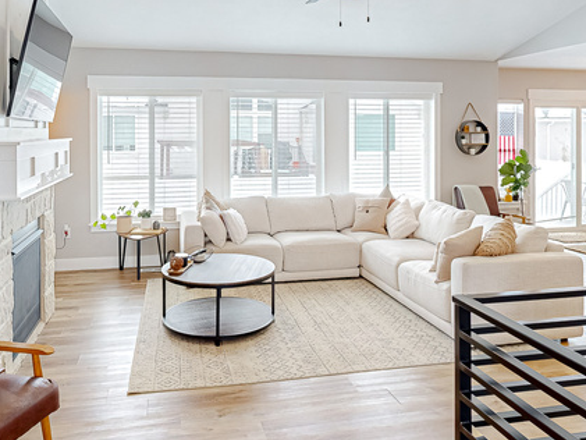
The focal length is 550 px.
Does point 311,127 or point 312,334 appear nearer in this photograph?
point 312,334

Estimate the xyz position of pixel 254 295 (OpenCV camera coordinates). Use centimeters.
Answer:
(-37, 67, 500)

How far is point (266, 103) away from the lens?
6446 millimetres

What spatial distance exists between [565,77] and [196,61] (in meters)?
5.61

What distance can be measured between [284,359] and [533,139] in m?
6.21

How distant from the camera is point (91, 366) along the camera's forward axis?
3428mm

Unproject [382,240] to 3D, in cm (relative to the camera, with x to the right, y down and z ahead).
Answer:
(89, 18, 566)

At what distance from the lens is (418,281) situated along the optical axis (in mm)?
4415

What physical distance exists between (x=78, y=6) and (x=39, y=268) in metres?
2.44

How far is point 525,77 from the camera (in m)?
8.10

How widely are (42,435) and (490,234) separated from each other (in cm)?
309

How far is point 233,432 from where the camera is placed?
2.71 meters

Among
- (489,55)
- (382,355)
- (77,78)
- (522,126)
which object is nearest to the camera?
(382,355)

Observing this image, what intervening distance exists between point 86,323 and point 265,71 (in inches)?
139

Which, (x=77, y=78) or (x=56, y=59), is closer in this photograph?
(x=56, y=59)

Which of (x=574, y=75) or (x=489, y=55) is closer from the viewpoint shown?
(x=489, y=55)

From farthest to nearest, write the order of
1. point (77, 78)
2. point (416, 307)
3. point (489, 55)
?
point (489, 55)
point (77, 78)
point (416, 307)

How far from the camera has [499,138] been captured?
8.07 meters

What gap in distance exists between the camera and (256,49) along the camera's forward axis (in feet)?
20.0

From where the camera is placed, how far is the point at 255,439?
265cm

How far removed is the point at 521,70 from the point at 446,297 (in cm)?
537

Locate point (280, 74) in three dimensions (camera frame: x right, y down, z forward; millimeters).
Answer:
(-162, -1744, 6357)

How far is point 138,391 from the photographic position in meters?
3.09
